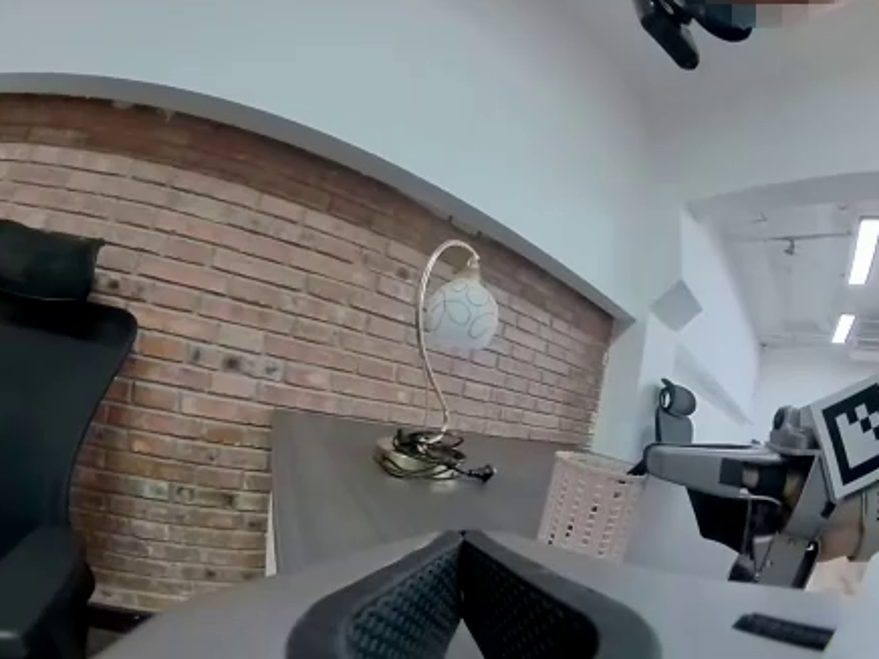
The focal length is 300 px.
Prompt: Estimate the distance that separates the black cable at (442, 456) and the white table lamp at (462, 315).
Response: 9.3 inches.

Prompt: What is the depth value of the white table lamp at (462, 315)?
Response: 19.6 inches.

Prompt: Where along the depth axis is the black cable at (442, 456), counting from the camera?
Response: 19.5 inches.

